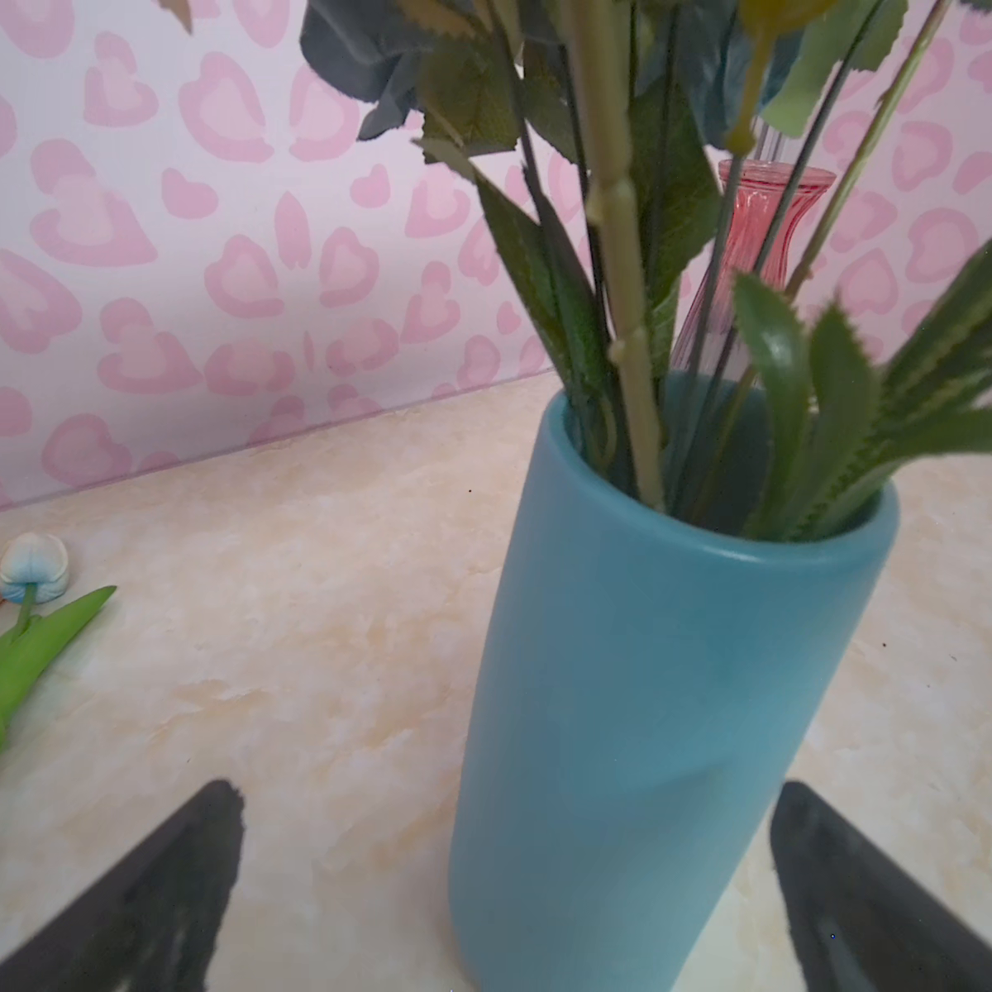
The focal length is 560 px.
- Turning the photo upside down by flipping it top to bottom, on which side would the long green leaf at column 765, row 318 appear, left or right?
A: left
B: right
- B
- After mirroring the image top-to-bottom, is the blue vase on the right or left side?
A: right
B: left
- A
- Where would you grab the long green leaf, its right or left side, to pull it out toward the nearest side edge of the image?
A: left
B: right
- B
